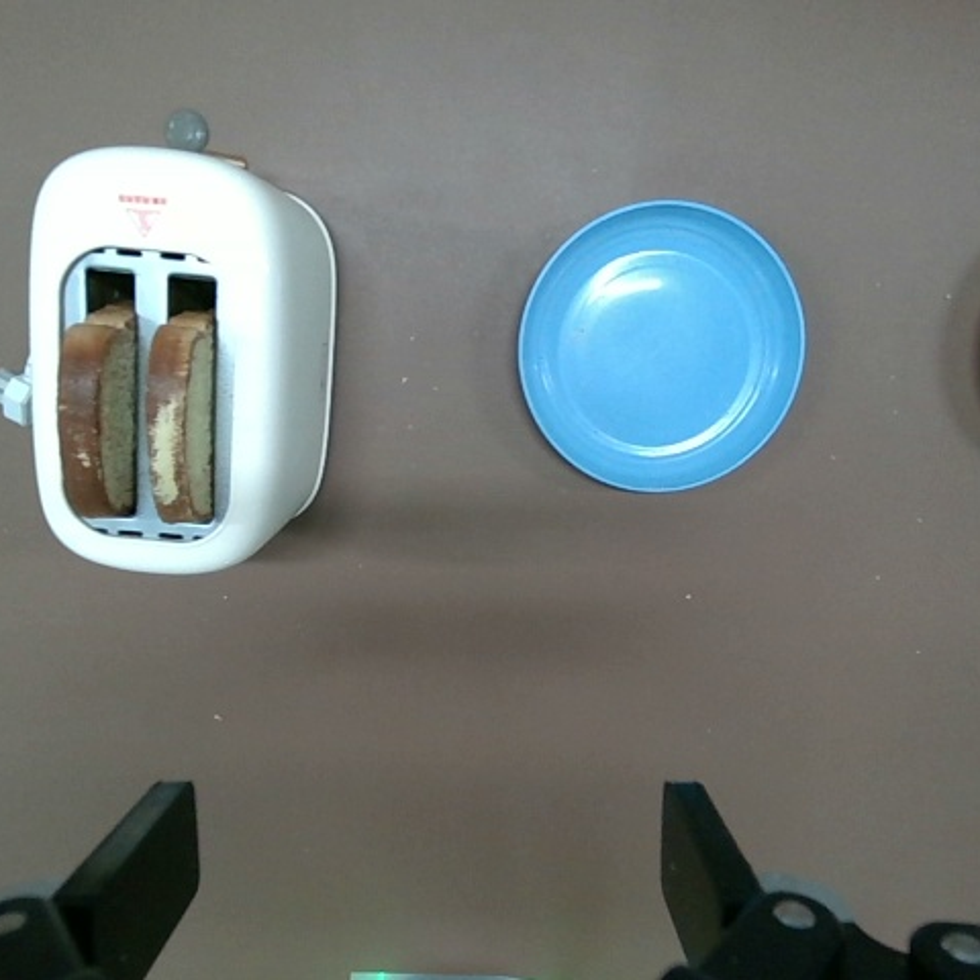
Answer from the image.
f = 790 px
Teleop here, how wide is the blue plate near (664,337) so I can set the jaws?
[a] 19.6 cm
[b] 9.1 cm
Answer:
a
